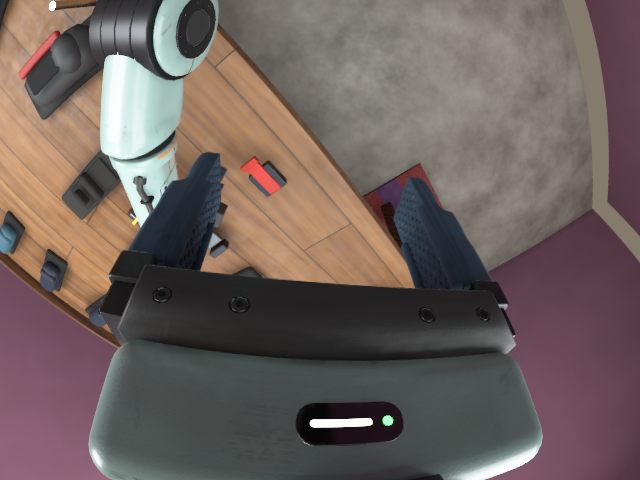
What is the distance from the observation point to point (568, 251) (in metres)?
1.564

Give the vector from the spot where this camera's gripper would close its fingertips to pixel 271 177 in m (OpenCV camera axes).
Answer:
(-0.084, -0.086, 0.377)

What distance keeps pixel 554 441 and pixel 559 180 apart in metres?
1.531

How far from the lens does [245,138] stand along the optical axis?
0.543 m

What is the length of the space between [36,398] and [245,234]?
1.512 meters

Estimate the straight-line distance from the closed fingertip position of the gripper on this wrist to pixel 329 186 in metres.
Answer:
0.480

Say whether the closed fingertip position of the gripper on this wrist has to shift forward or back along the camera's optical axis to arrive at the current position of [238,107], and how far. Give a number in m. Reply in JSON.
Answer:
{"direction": "forward", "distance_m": 0.350}

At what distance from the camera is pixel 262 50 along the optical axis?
39.78 inches

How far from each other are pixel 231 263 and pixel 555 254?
2.057 metres

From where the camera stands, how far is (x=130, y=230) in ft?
2.204

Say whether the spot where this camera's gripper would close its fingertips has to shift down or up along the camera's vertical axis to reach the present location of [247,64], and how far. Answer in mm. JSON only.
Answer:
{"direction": "up", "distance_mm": 279}

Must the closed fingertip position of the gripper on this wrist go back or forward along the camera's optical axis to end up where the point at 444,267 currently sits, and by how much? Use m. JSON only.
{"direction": "back", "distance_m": 0.049}

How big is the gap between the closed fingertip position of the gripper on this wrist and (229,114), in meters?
0.445

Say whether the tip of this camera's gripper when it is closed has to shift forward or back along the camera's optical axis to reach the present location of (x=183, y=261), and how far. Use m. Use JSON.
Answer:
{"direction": "back", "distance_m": 0.056}

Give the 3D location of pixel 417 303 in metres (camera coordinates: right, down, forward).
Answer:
(0.024, 0.015, 0.069)

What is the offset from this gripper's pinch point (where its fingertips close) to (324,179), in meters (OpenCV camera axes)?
(0.013, -0.098, 0.461)

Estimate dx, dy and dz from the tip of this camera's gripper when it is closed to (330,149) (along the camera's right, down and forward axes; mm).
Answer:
(51, -384, 1167)

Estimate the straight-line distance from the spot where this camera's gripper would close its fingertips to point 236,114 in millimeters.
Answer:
441

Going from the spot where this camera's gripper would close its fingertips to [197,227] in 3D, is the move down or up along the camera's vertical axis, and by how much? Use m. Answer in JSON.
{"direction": "down", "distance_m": 0.022}

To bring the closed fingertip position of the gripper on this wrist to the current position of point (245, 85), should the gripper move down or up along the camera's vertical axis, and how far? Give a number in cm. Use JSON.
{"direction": "up", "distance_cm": 24.9}
